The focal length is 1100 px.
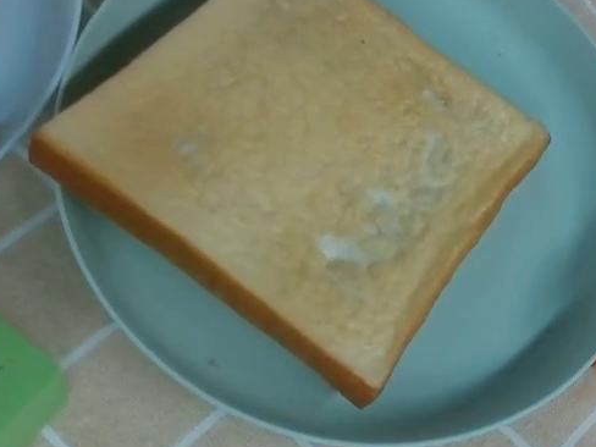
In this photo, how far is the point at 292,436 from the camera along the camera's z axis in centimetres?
31.1

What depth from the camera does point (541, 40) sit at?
39.0cm

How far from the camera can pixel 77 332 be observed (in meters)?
0.34

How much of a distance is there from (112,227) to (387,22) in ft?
0.36

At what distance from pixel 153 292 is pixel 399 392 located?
80 millimetres

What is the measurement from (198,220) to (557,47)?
0.15 meters

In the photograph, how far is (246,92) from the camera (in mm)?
339

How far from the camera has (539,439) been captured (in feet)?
1.12

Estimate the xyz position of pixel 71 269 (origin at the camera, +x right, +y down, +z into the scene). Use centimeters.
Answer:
(-6.7, 1.4, 34.4)

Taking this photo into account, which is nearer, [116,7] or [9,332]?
[9,332]

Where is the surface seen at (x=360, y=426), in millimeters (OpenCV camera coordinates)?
(18, 60, 326)

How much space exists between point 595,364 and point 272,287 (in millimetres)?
113

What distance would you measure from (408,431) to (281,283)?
0.06 meters

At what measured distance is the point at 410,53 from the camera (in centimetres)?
35.9

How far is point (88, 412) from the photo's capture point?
0.33m

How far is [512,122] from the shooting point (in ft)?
1.18

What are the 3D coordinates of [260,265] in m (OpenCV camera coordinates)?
(-0.010, 0.012, 0.313)

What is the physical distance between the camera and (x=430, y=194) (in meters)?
0.34

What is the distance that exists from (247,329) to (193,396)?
25 mm
